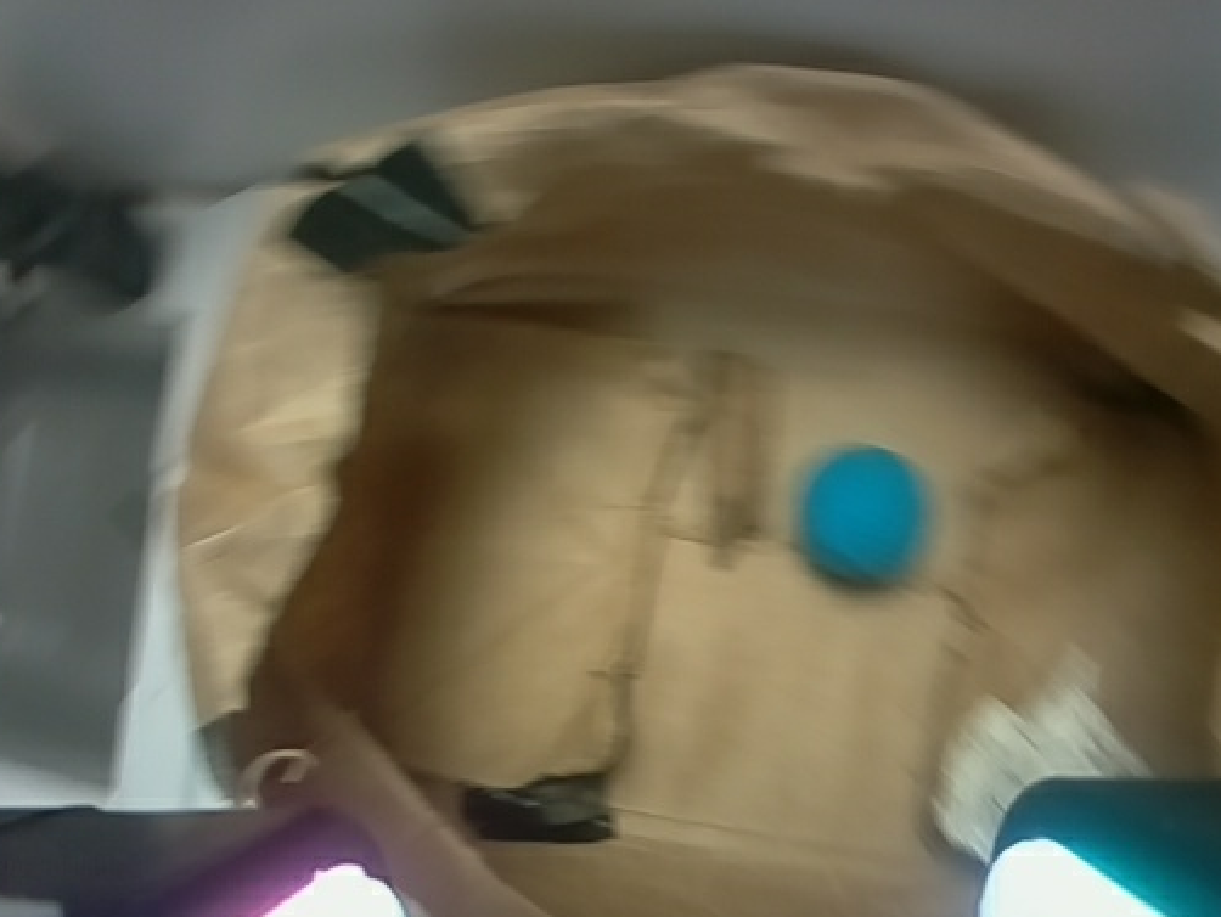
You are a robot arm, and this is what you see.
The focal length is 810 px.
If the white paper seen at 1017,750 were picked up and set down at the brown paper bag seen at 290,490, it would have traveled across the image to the left.
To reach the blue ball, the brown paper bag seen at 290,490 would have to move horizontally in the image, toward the right.
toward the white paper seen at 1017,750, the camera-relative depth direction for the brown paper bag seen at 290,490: farther
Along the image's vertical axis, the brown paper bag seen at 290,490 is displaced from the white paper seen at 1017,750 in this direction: up.
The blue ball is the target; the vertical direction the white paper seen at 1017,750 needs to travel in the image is up.
